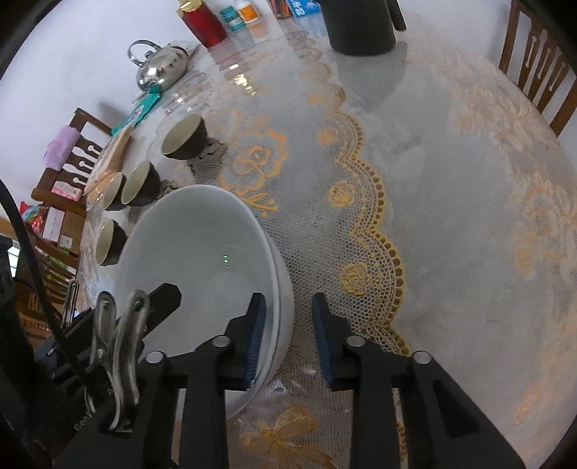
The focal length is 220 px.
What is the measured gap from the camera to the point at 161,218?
0.415ft

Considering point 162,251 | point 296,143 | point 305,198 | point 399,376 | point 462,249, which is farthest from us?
point 296,143

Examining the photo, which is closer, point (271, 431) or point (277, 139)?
point (271, 431)

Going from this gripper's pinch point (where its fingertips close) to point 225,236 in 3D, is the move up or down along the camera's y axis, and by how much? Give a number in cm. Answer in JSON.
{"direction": "up", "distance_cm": 4.0}

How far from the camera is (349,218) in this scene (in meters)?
0.143

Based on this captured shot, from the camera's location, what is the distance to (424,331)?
4.13 inches

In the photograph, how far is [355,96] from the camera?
0.175 meters

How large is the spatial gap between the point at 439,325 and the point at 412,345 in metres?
0.020

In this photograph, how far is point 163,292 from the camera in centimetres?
12.1

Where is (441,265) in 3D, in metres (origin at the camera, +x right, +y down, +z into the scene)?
(0.093, 0.014, 0.112)

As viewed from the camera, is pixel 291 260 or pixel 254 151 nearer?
pixel 291 260

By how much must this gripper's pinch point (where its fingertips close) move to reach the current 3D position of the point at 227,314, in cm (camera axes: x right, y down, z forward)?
(-4.3, 1.2, 1.2)

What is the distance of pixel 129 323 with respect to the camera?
78 millimetres

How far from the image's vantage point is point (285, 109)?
0.199m

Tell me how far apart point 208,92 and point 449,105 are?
13.31 inches

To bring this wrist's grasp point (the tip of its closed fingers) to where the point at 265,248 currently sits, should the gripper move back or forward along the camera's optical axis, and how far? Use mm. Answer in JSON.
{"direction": "back", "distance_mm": 49}

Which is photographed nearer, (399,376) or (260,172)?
(399,376)

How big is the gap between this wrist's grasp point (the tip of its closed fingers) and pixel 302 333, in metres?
0.022

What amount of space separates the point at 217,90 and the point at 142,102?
39.9cm

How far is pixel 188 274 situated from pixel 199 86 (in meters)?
0.365

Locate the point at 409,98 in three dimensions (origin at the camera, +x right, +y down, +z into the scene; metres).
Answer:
(0.114, -0.135, 0.154)

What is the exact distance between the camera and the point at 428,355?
2.50 inches

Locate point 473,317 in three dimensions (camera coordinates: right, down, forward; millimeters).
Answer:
(112, 46, 94)

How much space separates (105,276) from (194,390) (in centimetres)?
30.3

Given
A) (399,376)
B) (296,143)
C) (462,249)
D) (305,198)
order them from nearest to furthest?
1. (399,376)
2. (462,249)
3. (305,198)
4. (296,143)

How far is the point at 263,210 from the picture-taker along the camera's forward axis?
0.551 ft

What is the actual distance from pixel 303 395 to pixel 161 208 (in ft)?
0.491
